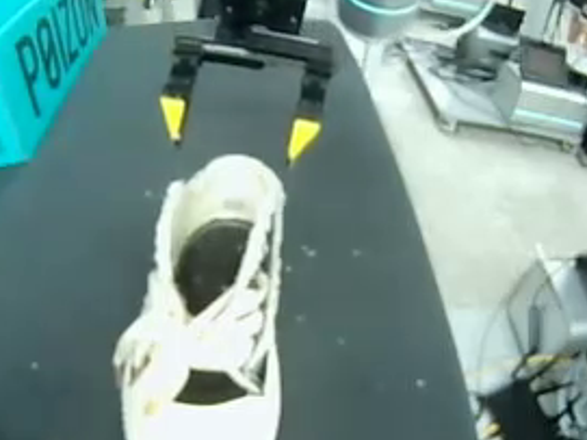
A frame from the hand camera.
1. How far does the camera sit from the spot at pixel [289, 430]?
~27.6 cm.
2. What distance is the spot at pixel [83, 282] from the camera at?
~34.6 cm.
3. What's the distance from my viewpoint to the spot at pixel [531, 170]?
~183.8 cm.
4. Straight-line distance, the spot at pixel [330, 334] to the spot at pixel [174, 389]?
~14.1 cm.
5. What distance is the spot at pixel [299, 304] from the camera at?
~34.8 cm.
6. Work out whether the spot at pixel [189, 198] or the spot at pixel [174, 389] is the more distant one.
The spot at pixel [189, 198].
